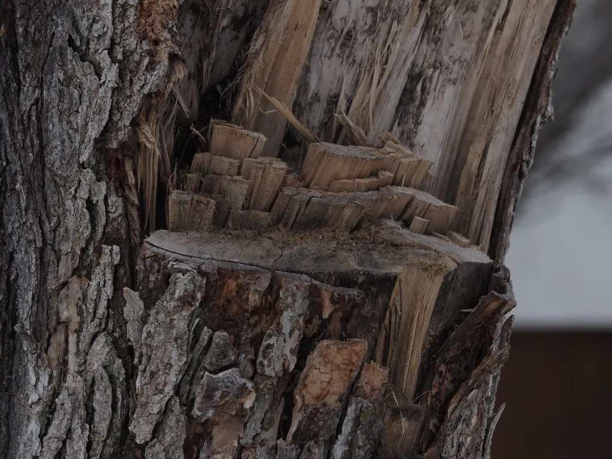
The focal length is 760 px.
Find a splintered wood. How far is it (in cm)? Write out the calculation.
Position in the image: (313, 191)
Edges: (186, 181), (455, 208)
Size in pixels = √((455 − 186)² + (208 − 181)²) = 270 px
Actual size ≈ 26.0 cm
Depth = focal length × actual size ÷ size in pixels = 760 × 26.0 ÷ 270 = 73.2 cm
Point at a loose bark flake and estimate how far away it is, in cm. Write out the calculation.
Position in the image: (165, 349)
Edges: (139, 442), (188, 268)
Size in pixels = √((188 − 139)² + (442 − 268)²) = 181 px
Actual size ≈ 15.4 cm
Depth = focal length × actual size ÷ size in pixels = 760 × 15.4 ÷ 181 = 64.7 cm
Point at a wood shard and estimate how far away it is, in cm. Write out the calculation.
Position in the image: (410, 321)
Edges: (393, 384), (428, 262)
Size in pixels = √((428 − 393)² + (384 − 262)²) = 127 px
Actual size ≈ 11.5 cm
Depth = focal length × actual size ÷ size in pixels = 760 × 11.5 ÷ 127 = 68.8 cm
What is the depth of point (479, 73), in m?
0.87
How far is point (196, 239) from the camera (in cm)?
68.6
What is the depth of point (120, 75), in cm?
66.5
